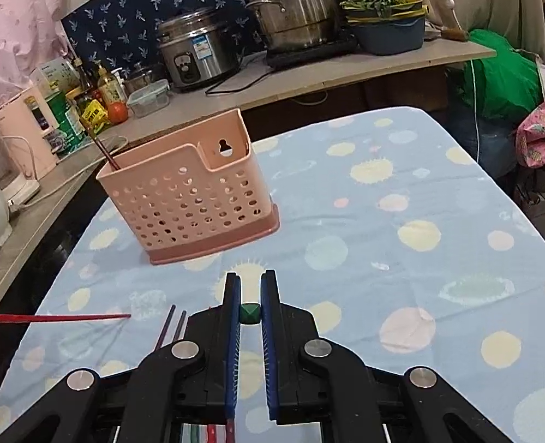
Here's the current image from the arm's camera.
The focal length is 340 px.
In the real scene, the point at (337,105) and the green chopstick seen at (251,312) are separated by 86 centimeters, point to point.
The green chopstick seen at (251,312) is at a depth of 12 centimeters.
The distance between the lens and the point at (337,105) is 89 centimeters.
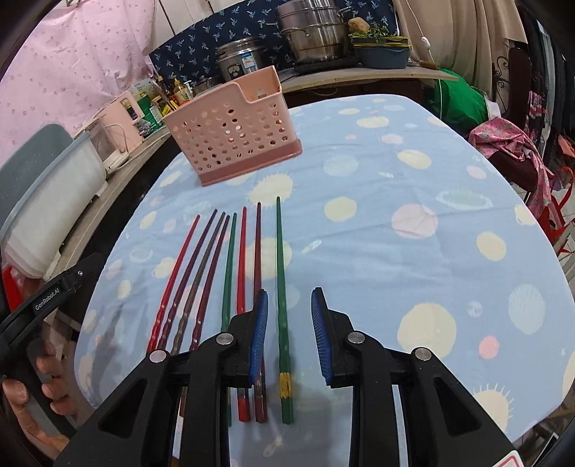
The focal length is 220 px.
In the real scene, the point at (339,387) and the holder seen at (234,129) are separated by 32 centimeters, point to point.
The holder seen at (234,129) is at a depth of 29 centimeters.
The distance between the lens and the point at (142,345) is 19 centimeters.
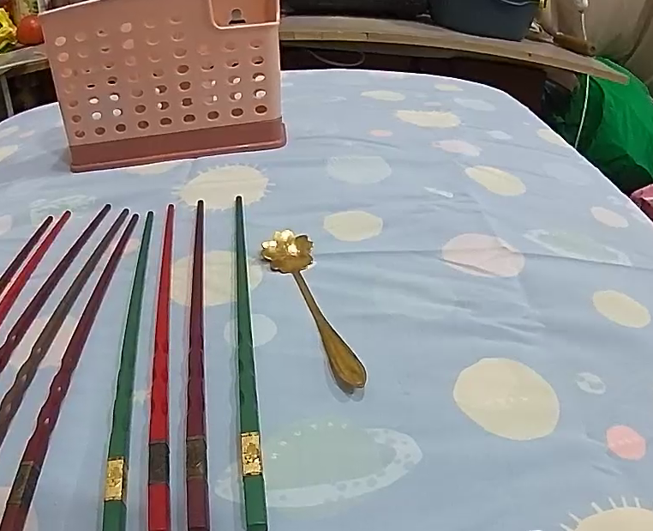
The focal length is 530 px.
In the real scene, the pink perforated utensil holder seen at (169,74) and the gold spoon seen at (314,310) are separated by 24 centimeters, point to point.
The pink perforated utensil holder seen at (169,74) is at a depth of 38 centimeters.
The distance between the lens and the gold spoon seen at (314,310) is 26 centimeters.
